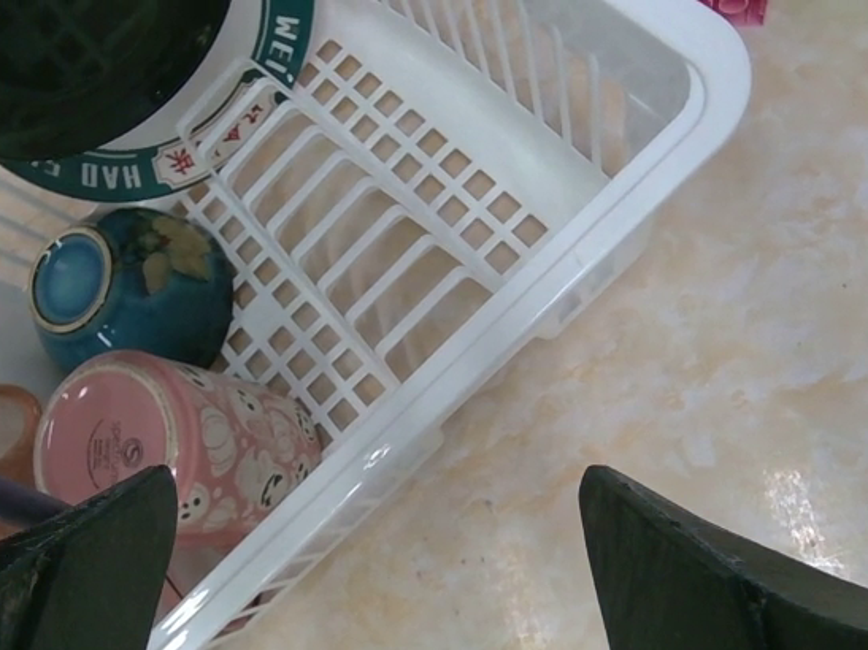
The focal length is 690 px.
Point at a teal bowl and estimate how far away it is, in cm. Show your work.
Position in the image: (143, 286)
Endpoints: (29, 293), (232, 284)
Span in the image = √((232 - 29)² + (293 - 284)²) = 203 px
Physical span ≈ 11.1 cm
Depth = focal length · physical span / span in the image = 690 · 11.1 / 203 = 37.7 cm
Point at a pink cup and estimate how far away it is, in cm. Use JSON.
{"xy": [184, 446], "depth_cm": 27.3}
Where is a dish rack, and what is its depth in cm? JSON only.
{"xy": [713, 54], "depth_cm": 20.9}
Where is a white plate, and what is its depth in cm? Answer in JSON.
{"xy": [157, 156], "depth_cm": 40.4}
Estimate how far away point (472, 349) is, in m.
0.219
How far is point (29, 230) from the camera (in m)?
0.491
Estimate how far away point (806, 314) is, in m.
0.319
